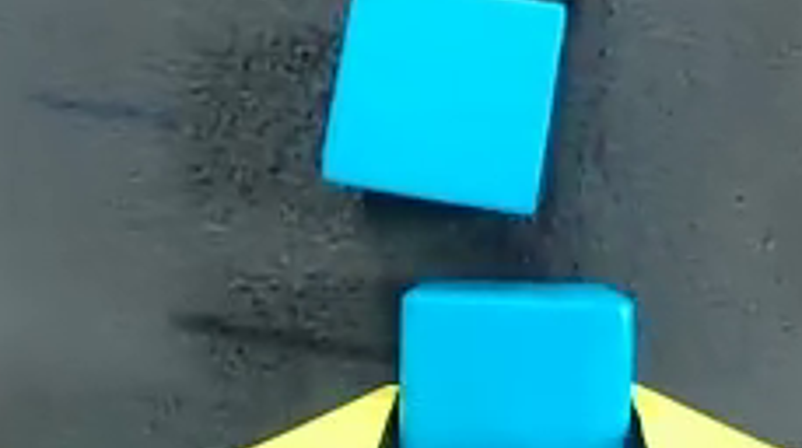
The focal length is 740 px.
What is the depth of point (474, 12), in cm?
10.3
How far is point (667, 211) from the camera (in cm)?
12.9
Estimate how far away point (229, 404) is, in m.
0.123
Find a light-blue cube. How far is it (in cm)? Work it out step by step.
Location: (443, 110)
Opposite edges: (338, 75), (552, 111)
Size in pixels = √((552 - 338)² + (111 - 75)²) = 217 px
Physical size ≈ 3.0 cm
Depth = focal length · physical size / size in pixels = 740 · 3.0 / 217 = 10.2 cm
